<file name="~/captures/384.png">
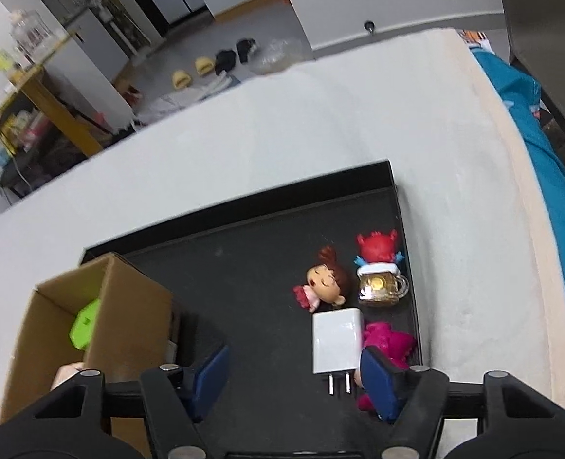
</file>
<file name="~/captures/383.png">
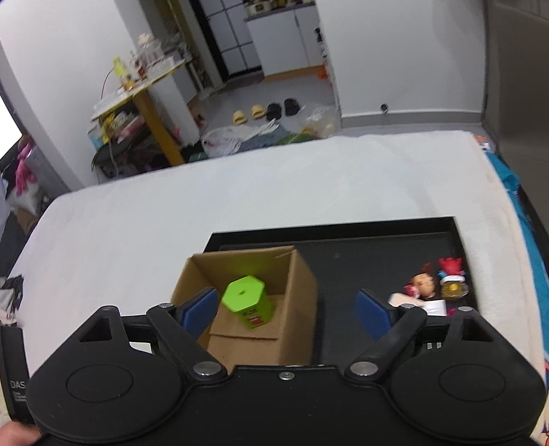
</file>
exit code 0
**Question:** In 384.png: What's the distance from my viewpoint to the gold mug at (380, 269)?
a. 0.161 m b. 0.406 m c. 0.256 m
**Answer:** c.

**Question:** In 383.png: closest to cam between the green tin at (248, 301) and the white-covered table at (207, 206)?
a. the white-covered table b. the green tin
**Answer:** b.

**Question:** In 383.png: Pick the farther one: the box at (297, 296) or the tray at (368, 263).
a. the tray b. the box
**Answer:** a.

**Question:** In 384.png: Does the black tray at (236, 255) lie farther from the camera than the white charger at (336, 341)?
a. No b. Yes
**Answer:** b.

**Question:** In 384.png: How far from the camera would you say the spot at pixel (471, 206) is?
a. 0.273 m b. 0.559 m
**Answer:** a.

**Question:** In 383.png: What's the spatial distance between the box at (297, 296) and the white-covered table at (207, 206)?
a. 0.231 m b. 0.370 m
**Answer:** b.

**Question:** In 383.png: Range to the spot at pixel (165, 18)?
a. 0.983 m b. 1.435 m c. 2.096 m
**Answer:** c.

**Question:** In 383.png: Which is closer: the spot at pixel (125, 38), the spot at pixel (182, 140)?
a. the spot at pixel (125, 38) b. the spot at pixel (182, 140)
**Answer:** a.

